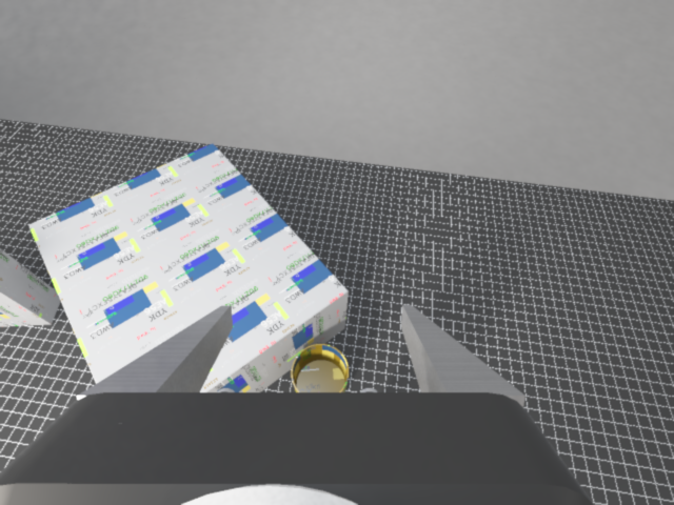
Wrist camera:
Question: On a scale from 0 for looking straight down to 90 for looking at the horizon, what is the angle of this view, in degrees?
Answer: about 34°

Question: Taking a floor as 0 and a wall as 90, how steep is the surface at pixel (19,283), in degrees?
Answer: about 90°

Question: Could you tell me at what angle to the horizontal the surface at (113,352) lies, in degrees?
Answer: about 0°

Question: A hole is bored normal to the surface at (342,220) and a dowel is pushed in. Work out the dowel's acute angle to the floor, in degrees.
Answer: about 90°

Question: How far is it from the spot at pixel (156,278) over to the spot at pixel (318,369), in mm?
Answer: about 175 mm

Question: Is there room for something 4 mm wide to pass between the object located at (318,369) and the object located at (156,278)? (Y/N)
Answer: Y

